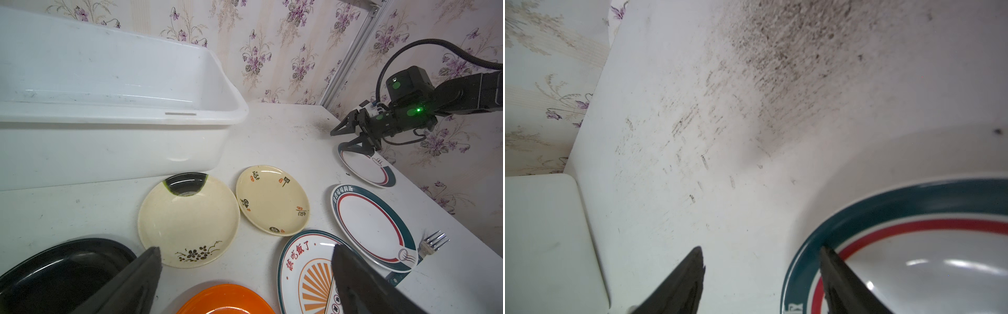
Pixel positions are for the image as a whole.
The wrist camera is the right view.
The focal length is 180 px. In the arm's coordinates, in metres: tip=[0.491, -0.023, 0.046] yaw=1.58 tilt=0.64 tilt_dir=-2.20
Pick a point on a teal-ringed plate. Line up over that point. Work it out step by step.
Teal-ringed plate: pixel (913, 286)
Going straight down, the gripper lands at: (781, 228)
Gap right in the image ~ 0.071 m
Gap up in the image ~ -0.008 m
Image right, in the arm's axes = (cos(yaw), sin(yaw)) = (cos(1.58), sin(1.58)) = (-0.009, 1.000)
Image up, in the arm's axes = (-sin(yaw), cos(yaw)) = (-1.000, -0.009)
Move = gap right * image right + gap up * image up = 0.071 * (-0.009, 1.000) + (-0.008) * (-1.000, -0.009) = (0.007, 0.071) m
Goal = tip + move = (0.491, -0.023) + (0.007, 0.071) = (0.498, 0.048) m
Distance to move = sqrt(0.007**2 + 0.071**2) = 0.071 m
Already lined up (within 0.02 m)? 0.071 >= 0.02, so no
